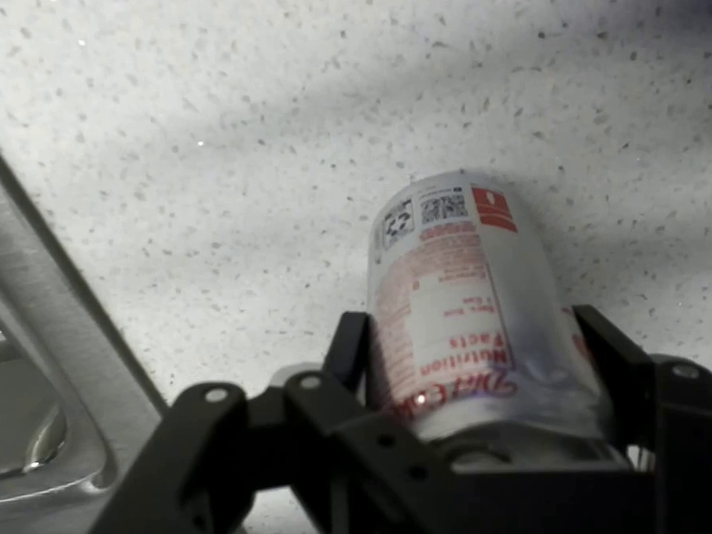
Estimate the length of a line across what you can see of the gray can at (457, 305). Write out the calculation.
True size ≈ 5.4 cm
Endpoints: (367, 306), (569, 305)
Size in the image = √((569 - 367)² + (306 - 305)²) = 202 px
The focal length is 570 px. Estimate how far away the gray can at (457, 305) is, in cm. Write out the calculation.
Depth = focal length · true size / size in the image = 570 · 5.4 / 202 = 15.2 cm
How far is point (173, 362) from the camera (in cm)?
24.3
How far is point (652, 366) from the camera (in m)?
0.127
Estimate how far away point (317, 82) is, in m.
0.175
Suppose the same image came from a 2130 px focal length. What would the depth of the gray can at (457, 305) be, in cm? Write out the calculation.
Depth = focal length · true size / size in the image = 2130 · 5.4 / 202 = 56.9 cm
